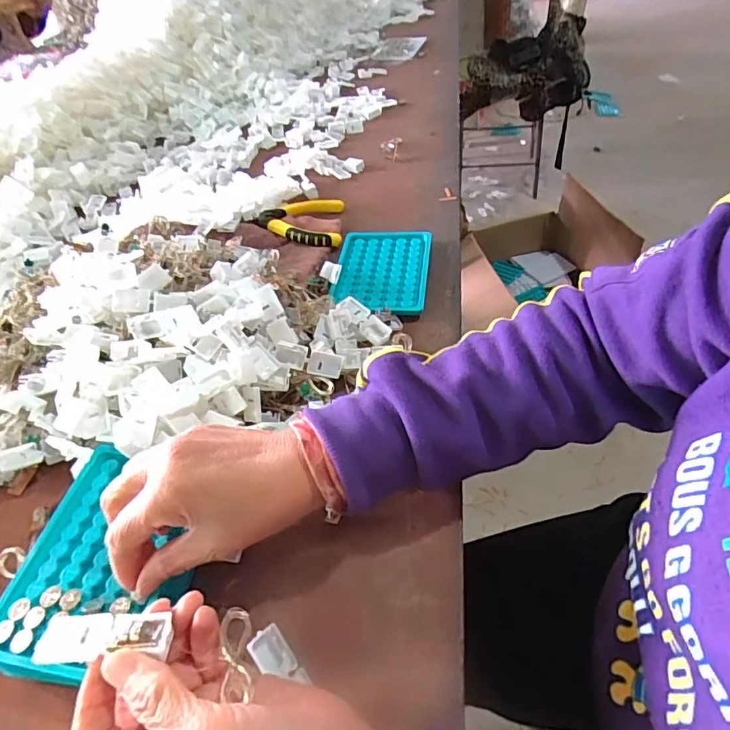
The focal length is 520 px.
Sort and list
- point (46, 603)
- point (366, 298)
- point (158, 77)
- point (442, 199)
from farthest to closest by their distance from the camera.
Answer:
point (158, 77) > point (442, 199) > point (366, 298) > point (46, 603)

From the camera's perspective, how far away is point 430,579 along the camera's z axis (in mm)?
330

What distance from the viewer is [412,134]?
0.80 meters

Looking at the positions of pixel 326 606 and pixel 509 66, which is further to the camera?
pixel 509 66

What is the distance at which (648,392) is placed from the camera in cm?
30.4

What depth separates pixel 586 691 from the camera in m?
0.51

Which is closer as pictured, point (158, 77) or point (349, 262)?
point (349, 262)

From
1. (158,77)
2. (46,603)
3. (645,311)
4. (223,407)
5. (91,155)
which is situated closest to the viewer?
(645,311)

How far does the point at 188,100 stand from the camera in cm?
87.4

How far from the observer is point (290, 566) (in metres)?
0.35

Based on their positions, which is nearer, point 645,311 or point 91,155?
point 645,311

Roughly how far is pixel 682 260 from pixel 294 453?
231mm

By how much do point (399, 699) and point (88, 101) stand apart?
0.93 meters

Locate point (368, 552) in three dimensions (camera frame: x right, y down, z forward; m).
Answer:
(0.003, 0.121, 0.346)

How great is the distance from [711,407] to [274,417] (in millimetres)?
296

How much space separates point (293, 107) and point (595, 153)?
1.74m

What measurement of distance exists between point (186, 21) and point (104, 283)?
78.6 cm

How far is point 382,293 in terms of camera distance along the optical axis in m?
0.51

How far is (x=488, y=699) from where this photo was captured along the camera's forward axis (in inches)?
20.47

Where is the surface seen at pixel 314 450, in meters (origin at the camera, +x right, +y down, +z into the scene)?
(-0.028, 0.046, 0.292)

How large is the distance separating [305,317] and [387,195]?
29.1 cm

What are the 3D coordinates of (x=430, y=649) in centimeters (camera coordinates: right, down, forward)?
(3.7, 15.9, 30.3)

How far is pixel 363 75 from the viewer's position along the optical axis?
967 millimetres
